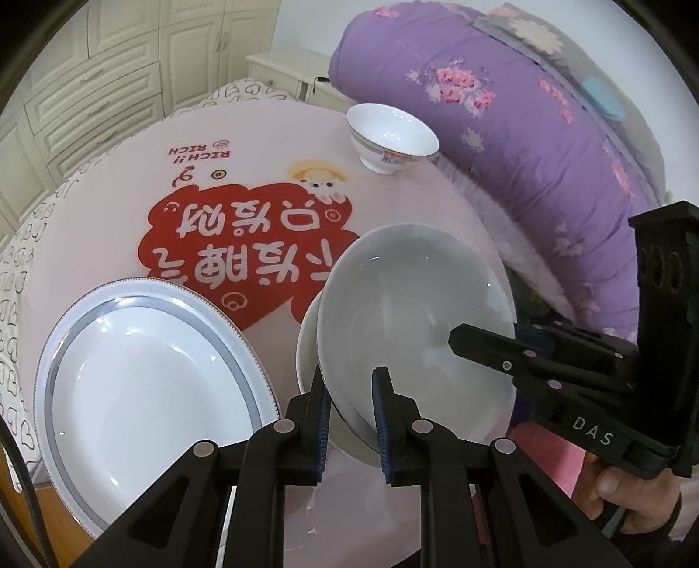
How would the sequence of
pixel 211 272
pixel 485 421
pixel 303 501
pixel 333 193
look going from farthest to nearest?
pixel 333 193
pixel 211 272
pixel 303 501
pixel 485 421

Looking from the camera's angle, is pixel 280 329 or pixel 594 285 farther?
pixel 594 285

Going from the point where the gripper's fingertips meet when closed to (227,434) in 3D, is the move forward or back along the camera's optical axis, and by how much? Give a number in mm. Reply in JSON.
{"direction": "forward", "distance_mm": 50}

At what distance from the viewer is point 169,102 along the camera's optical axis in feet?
3.38

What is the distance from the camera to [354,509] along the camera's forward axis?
0.649 ft

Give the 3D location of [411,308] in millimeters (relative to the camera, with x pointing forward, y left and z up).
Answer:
(170, -35, -3)

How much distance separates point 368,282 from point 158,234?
24.8 cm

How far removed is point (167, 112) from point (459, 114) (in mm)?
1660

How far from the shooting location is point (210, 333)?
180 mm

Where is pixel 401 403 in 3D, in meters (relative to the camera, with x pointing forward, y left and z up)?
(0.098, -0.017, -0.037)

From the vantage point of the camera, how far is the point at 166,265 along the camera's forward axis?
23.7cm

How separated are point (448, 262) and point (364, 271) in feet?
0.18

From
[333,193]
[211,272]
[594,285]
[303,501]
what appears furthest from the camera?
[594,285]

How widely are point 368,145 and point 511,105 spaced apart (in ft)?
1.04

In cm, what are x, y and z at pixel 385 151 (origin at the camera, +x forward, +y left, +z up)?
(28.8, -3.5, 17.3)

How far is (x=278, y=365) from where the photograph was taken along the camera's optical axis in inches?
9.14

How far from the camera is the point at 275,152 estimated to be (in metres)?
0.33

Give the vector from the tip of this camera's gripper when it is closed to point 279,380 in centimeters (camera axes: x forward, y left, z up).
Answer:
(9.6, 6.3, -3.1)

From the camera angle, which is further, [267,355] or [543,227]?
[543,227]

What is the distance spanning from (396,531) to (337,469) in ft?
0.30

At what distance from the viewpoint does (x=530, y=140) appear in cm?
36.9

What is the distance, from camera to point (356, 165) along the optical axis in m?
0.35

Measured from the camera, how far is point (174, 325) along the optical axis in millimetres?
184

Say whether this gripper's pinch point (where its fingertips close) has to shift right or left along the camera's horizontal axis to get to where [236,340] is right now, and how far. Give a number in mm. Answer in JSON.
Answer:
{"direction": "left", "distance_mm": 77}

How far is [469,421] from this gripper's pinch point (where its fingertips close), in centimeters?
7.7

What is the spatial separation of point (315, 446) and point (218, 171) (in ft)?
1.11
